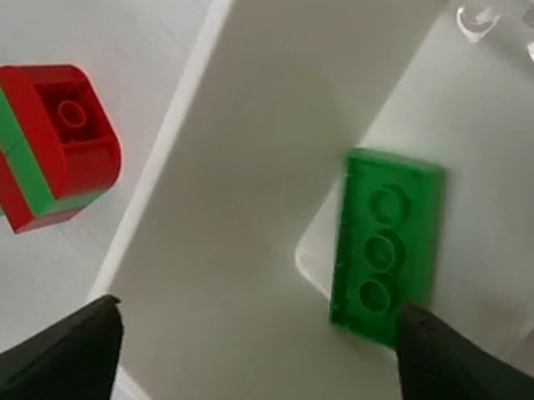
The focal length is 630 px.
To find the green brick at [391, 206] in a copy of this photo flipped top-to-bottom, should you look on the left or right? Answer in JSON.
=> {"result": "right"}
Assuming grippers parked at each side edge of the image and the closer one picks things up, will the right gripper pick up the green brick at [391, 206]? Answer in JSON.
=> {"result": "yes"}
